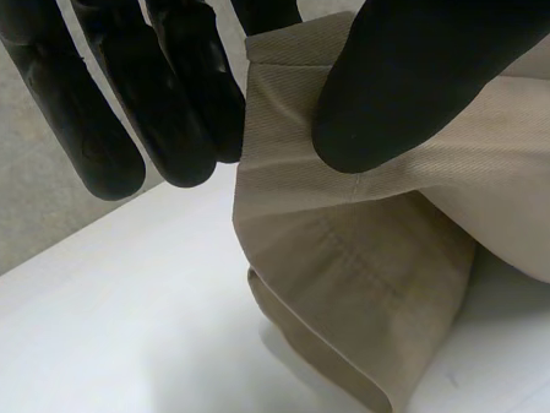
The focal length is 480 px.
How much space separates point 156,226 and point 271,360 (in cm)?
29.4

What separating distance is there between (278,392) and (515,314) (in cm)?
10.9

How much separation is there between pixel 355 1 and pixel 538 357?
2.037 ft

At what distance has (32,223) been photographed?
61.4cm

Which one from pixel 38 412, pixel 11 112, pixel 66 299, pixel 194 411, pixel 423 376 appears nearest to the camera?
pixel 423 376

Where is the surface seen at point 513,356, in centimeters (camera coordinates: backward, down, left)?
(-19.0, 5.6, -9.0)

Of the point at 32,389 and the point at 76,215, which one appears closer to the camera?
the point at 32,389

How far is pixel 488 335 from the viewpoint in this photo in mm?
204

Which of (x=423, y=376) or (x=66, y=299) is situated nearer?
(x=423, y=376)

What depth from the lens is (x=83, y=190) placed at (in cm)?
62.7

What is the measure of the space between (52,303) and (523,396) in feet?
1.322

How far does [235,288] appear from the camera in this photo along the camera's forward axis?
325 millimetres

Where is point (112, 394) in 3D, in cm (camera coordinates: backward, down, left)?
(-28.1, 11.1, 9.7)

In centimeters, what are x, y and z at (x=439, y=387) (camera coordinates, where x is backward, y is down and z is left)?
(-19.2, 7.0, -6.3)

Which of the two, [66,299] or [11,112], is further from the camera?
[11,112]

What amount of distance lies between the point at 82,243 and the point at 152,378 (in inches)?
13.46

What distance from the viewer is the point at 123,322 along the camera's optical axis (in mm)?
351

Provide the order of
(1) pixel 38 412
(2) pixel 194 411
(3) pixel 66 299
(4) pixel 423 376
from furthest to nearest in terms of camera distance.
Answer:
(3) pixel 66 299 > (1) pixel 38 412 > (2) pixel 194 411 > (4) pixel 423 376

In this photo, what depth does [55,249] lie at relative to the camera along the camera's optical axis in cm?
60.6

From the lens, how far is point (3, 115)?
1.864ft

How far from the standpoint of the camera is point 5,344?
1.337 ft

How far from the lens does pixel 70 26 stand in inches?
22.49
